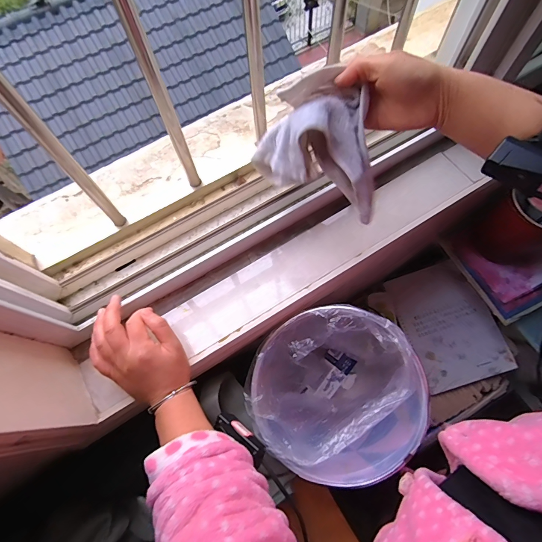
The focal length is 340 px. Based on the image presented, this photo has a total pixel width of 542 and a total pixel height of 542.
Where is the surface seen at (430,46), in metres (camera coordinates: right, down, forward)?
(0.311, -0.436, 0.667)

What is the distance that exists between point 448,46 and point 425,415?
515 mm

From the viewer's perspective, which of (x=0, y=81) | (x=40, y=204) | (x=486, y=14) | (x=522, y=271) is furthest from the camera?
(x=522, y=271)

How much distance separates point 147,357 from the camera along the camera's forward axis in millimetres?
393

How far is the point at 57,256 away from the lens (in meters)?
0.524

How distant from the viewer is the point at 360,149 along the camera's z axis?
0.374m

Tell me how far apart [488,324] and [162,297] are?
2.239ft

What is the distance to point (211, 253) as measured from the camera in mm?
499

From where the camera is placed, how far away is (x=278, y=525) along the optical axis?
28.6cm

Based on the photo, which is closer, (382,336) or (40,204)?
(382,336)

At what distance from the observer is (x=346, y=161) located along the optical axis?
37.7 cm

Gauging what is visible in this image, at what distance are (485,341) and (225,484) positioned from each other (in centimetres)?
66.4

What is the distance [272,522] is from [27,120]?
43.7cm

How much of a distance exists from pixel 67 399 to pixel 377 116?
1.579 feet

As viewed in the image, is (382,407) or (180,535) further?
(382,407)

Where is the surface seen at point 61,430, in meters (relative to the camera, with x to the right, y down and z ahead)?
(-0.223, 0.170, 0.366)

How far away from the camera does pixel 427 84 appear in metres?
0.325

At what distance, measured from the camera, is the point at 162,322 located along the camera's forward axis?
0.419 meters

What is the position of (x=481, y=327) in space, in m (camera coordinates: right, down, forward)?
(0.456, 0.122, 0.745)

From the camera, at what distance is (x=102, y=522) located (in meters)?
0.481

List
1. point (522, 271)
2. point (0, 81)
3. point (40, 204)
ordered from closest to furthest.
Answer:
1. point (0, 81)
2. point (40, 204)
3. point (522, 271)

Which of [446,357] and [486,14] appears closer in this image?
[486,14]

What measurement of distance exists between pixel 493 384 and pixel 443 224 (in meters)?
0.362
